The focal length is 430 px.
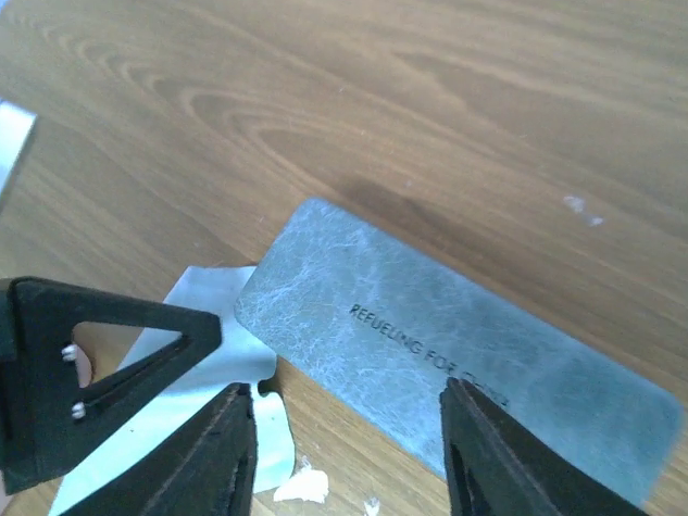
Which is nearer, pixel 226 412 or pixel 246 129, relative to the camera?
pixel 226 412

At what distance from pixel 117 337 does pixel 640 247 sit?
26.4cm

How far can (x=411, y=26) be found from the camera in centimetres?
23.6

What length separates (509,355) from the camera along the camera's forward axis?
0.488 ft

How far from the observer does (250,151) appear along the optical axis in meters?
0.24

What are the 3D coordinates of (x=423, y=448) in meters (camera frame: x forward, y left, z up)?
(0.149, -0.028, -0.067)

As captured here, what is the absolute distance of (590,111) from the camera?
19.7 centimetres

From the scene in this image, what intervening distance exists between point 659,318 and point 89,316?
8.57 inches

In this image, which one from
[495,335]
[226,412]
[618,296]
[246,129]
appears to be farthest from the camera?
[246,129]

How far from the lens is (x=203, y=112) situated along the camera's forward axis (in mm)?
262

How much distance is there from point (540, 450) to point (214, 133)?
24.4cm

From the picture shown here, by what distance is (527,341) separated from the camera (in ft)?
0.49

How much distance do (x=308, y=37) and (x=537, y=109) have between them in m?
0.14

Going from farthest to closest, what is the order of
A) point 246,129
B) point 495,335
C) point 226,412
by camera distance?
point 246,129 → point 495,335 → point 226,412

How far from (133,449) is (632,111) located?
29.0 centimetres

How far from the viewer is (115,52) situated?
0.980ft

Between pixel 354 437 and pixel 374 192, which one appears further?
pixel 374 192

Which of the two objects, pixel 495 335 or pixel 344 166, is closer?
pixel 495 335

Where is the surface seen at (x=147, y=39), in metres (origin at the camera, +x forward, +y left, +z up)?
(0.293, 0.137, 0.152)

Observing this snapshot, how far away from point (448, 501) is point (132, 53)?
331mm

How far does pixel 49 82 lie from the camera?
0.31 meters

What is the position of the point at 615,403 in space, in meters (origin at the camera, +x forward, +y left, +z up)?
(0.137, -0.089, -0.048)

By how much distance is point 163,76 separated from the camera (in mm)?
280
